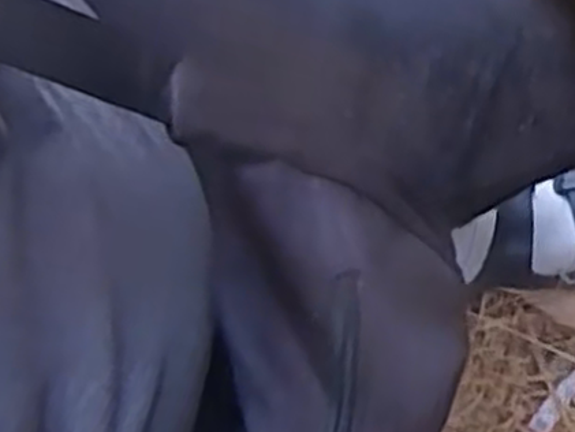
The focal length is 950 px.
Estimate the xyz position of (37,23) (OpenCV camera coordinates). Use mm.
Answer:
(-63, -51, 278)

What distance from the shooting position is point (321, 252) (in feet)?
1.108

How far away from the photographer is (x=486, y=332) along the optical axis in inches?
27.85

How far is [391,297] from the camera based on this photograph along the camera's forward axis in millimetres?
372

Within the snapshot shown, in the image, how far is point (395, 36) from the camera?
398 millimetres

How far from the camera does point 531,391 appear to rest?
2.281 feet

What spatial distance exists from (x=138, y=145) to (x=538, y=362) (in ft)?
1.310

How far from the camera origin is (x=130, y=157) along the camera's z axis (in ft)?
1.270

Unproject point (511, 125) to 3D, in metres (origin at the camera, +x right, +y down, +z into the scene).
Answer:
(0.100, -0.041, 0.416)

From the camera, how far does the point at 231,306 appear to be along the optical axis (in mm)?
376

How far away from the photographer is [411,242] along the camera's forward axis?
1.288 ft

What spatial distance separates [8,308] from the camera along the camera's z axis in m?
0.325

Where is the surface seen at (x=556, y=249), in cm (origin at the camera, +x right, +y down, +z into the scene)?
(20.2, 2.6, 69.3)
